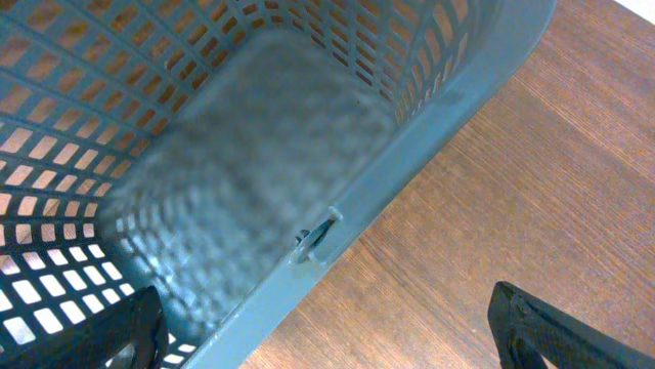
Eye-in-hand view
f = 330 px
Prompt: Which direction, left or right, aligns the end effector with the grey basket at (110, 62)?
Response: left

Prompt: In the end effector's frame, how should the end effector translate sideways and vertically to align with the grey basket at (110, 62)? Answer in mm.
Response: left 193 millimeters; up 42 millimeters

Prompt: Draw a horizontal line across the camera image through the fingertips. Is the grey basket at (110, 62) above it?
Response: yes

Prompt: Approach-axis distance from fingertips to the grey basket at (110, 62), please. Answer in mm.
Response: ~237 millimeters

